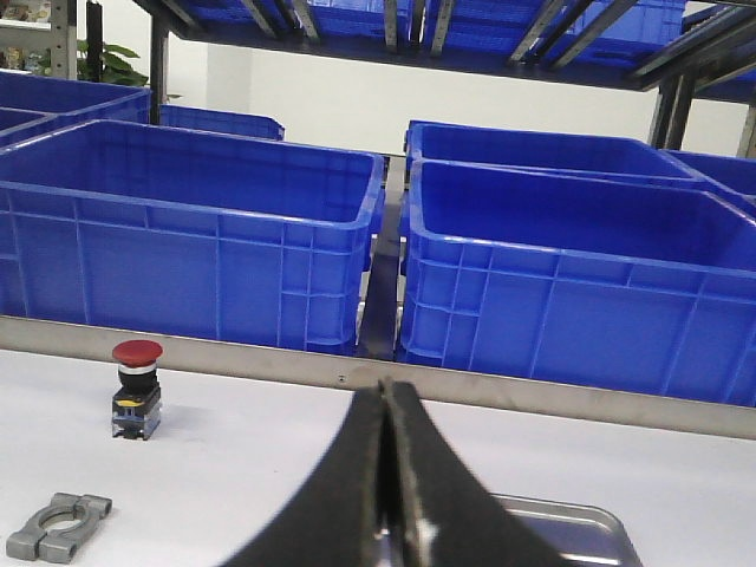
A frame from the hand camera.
**Question:** From the hand camera, give the silver tray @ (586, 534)'s vertical offset from the gripper centerline. Tell me briefly.
**Answer:** I'd say 26.0cm down.

**Question:** Does the silver tray lie left or right of the jaws? Tell me briefly.
**Answer:** Should be right.

**Question:** How far to go forward till I'm level with the silver tray? Tell me briefly.
**Answer:** Around 23.7cm to go.

